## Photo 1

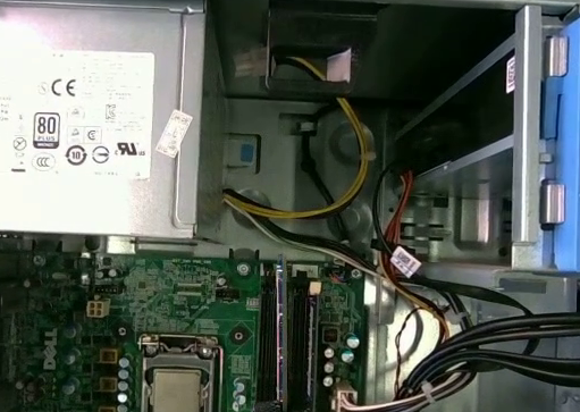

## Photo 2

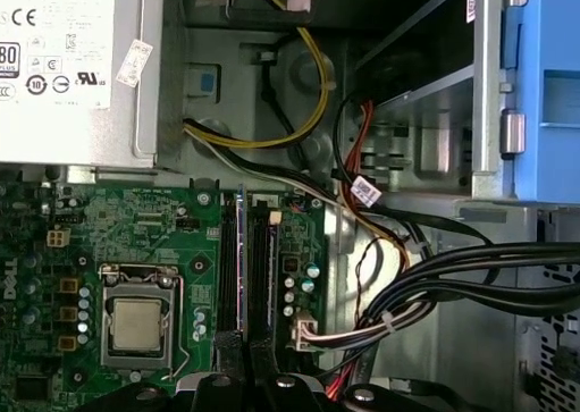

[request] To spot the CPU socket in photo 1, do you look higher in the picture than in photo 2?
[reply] No
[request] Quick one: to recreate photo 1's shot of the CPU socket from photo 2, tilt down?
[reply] No
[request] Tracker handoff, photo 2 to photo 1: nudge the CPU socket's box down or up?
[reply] Down
